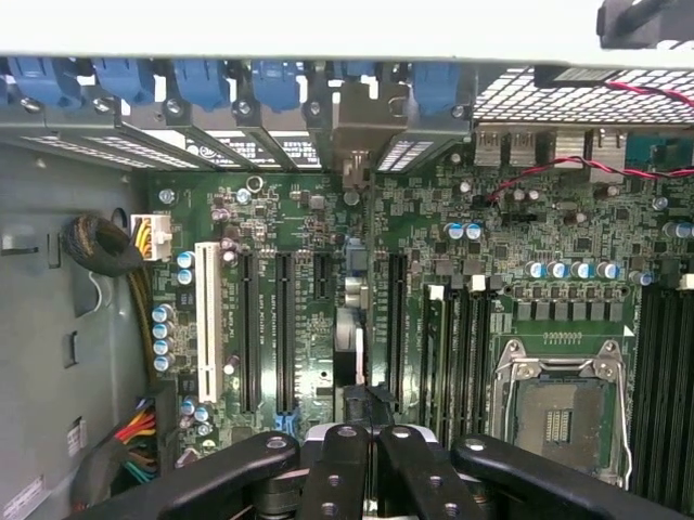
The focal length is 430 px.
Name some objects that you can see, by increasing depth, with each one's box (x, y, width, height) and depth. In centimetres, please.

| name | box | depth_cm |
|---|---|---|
| blue plastic clip | [8, 57, 74, 53] | 10.8 |
| blue plastic clip | [174, 58, 56, 54] | 10.9 |
| blue plastic clip | [92, 58, 63, 48] | 10.9 |
| blue plastic clip | [252, 60, 47, 53] | 10.9 |
| blue plastic clip | [412, 62, 49, 53] | 11.0 |
| blue plastic clip | [334, 61, 41, 18] | 11.2 |
| black cable bundle | [62, 214, 82, 63] | 17.3 |
| multicolored wire bundle | [114, 401, 43, 82] | 20.8 |
| white power connector | [130, 214, 42, 47] | 21.4 |
| white PCI slot | [194, 243, 29, 160] | 22.1 |
| blue silver capacitor | [177, 251, 18, 19] | 22.8 |
| blue silver capacitor | [177, 269, 17, 16] | 22.9 |
| blue silver capacitor | [547, 261, 21, 17] | 22.9 |
| blue silver capacitor | [153, 339, 17, 16] | 23.1 |
| blue silver capacitor | [153, 353, 22, 20] | 23.1 |
| blue silver capacitor | [629, 271, 25, 16] | 23.2 |
| black RAM slot | [313, 252, 19, 48] | 23.2 |
| black PCIe slot | [386, 253, 22, 150] | 23.3 |
| black PCIe slot | [235, 252, 26, 160] | 23.6 |
| black PCIe slot | [275, 252, 21, 162] | 23.7 |

